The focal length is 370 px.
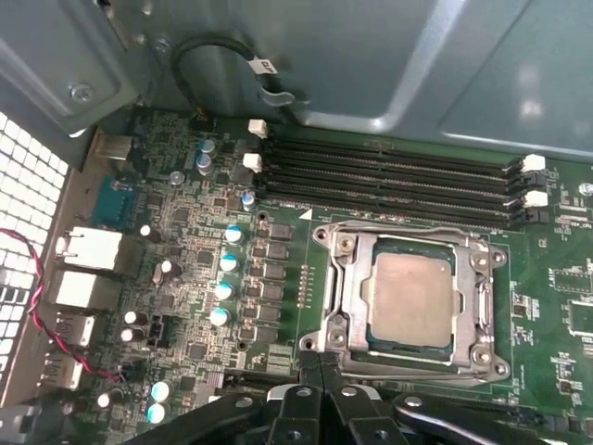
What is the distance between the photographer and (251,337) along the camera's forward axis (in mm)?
178

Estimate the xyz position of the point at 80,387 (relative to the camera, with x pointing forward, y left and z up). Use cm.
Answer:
(15.9, 9.4, -7.1)

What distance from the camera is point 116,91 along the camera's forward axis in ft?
0.49

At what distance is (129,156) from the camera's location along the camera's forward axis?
180 mm

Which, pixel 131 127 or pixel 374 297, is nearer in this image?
pixel 374 297

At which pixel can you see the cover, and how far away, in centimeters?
(412, 298), 17.8 centimeters

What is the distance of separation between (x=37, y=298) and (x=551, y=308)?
0.24 metres

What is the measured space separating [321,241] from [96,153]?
0.390ft

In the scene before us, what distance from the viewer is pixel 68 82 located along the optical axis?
132 mm

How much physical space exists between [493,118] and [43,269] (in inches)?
8.73

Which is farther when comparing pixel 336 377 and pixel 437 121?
pixel 437 121

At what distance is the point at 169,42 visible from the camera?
160mm

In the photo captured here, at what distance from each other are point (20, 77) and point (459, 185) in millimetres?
201

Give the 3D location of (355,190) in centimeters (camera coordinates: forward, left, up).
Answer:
(20.0, -3.3, 2.0)

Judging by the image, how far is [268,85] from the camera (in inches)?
7.35

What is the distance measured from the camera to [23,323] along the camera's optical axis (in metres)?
0.14

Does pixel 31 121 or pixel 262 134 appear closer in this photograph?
pixel 31 121

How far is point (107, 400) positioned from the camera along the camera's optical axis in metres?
0.16
